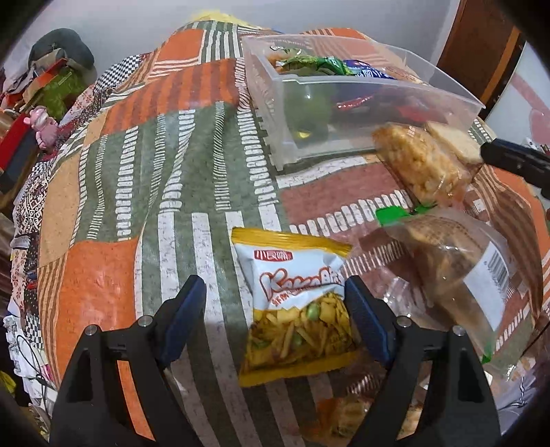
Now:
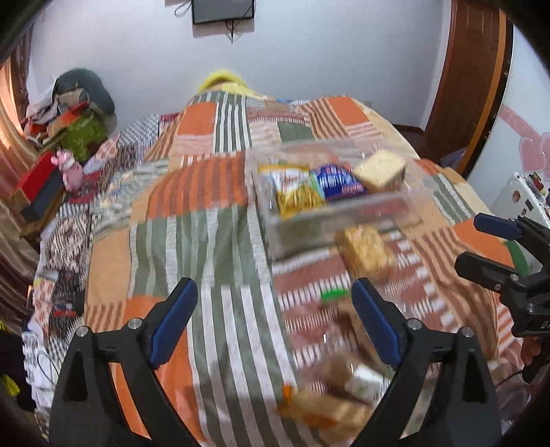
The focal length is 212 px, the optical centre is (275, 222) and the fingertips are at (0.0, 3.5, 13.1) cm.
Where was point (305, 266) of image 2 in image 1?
[332, 177]
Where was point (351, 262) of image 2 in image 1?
[405, 173]
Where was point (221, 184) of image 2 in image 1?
[203, 83]
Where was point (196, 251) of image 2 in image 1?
[160, 162]
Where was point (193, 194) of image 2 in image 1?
[163, 95]
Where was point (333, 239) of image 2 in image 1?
[369, 146]
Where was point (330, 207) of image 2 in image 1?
[364, 78]
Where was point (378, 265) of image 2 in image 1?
[453, 172]
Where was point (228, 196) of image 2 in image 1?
[211, 94]
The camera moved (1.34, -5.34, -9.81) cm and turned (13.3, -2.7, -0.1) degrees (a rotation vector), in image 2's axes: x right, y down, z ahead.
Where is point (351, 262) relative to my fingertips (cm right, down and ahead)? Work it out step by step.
In image 1: (405, 173)
Lens distortion: too large to triangulate
Estimated depth ≈ 23.3 cm
Right of the camera ≈ 8.9 cm
Down from the camera ≈ 4.7 cm
Offset = (right, down, depth) - fingertips = (8.9, 4.7, 23.3) - (0.0, 3.5, 13.1) = (8.9, 1.2, 10.2) cm
Between the fingers? no
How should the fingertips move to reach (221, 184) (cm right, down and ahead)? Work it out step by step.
In image 1: (203, 83)
Lens distortion: too large to triangulate
Estimated depth ≈ 34.0 cm
Right of the camera ≈ -8.9 cm
Down from the camera ≈ -6.3 cm
Offset = (right, down, depth) - fingertips = (-8.9, -6.3, 34.0) - (0.0, 3.5, 13.1) = (-8.9, -9.8, 20.9) cm
Between the fingers? no
